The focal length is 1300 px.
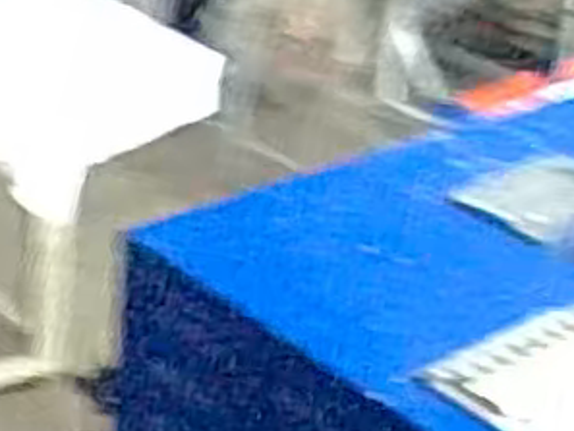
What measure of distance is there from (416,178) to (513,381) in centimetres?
27.3

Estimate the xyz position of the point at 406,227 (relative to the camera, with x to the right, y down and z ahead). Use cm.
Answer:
(8.6, 0.9, 95.2)

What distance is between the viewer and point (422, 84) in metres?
2.841

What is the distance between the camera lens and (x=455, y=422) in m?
0.753

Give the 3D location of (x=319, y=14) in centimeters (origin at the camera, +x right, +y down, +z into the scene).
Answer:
(7.0, -44.1, 290.7)

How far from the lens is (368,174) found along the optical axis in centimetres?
101.8

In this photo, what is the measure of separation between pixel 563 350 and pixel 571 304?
0.208ft

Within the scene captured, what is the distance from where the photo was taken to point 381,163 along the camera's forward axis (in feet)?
3.386

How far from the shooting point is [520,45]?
9.533 ft

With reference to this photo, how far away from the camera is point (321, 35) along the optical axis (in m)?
2.913

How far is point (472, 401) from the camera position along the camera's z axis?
0.760 metres

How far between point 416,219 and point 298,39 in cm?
202.6

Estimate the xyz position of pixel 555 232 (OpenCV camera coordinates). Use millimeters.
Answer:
(190, 13, 944)

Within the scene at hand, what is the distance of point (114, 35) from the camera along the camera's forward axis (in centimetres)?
210.2

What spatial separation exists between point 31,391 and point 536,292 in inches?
62.12

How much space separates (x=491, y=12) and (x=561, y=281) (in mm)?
2103

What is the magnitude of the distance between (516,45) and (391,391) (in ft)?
7.318

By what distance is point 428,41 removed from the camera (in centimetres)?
280.9
